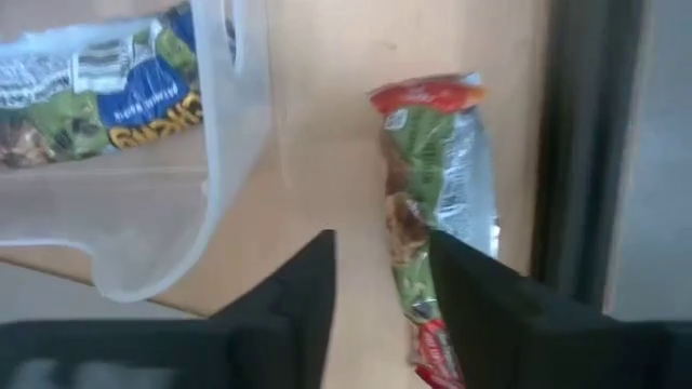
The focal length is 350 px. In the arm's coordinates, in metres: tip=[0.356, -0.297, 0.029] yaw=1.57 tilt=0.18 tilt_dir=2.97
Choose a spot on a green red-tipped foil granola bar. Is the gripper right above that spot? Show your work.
Green red-tipped foil granola bar: pixel (430, 216)
Spot straight below the gripper: (371, 228)
Gap right in the image ≈ 0.018 m
Gap up in the image ≈ 0.009 m
Image right, in the arm's axes = (cos(yaw), sin(yaw)) = (cos(1.57), sin(1.57)) = (0.001, 1.000)
Image up, in the arm's axes = (-sin(yaw), cos(yaw)) = (-1.000, 0.001)
Move = gap right · image right + gap up · image up = 0.018 · (0.001, 1.000) + 0.009 · (-1.000, 0.001) = (-0.009, 0.018) m
Target = tip + move = (0.356, -0.297) + (-0.009, 0.018) = (0.347, -0.279) m
Distance to move = √((-0.009)² + 0.018²) = 0.02012 m
Lined up (within 0.02 m)? 0.02012 ≥ 0.02, so no
